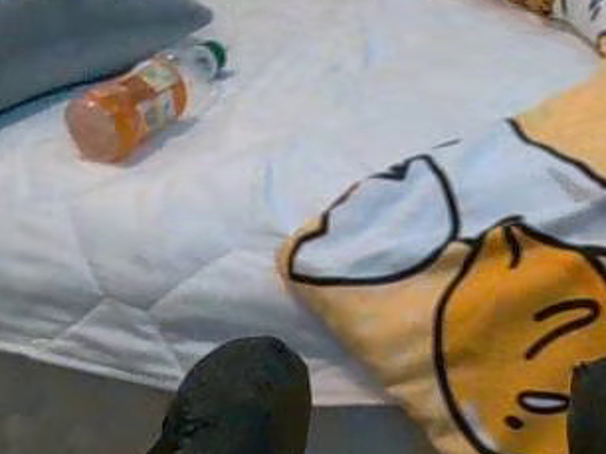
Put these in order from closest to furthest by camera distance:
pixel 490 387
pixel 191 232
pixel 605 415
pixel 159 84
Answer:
pixel 605 415
pixel 490 387
pixel 191 232
pixel 159 84

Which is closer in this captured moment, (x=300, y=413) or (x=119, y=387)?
(x=300, y=413)

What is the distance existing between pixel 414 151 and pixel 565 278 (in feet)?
0.55

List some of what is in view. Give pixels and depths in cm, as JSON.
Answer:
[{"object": "small bottle", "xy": [137, 102], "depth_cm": 64.4}]

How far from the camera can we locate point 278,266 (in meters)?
0.51

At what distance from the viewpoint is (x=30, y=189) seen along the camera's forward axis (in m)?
0.65

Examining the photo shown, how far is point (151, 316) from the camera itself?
1.840ft

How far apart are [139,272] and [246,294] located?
8.6 cm

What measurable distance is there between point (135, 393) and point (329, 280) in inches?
7.36

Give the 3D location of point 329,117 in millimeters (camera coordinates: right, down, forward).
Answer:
(22, -83, 641)

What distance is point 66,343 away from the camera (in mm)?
592

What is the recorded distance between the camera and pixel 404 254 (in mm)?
473

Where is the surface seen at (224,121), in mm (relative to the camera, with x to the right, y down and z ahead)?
(-61, -83, 671)

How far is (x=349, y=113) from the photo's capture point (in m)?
0.64

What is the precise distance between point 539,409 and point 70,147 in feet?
1.44

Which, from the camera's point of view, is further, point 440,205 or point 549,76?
point 549,76

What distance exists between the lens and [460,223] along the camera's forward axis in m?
0.47

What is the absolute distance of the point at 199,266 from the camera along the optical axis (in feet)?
1.79
